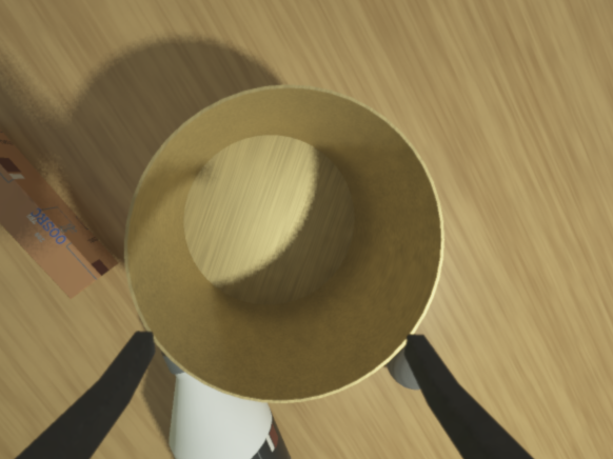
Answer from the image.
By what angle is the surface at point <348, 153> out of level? Around 84 degrees
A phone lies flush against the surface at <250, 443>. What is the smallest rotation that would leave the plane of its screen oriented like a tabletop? Around 36 degrees
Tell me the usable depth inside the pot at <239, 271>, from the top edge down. Around 10 cm
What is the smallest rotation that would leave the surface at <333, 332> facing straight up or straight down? Around 85 degrees
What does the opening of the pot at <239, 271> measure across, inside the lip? Around 15 cm
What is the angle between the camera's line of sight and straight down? Around 15 degrees
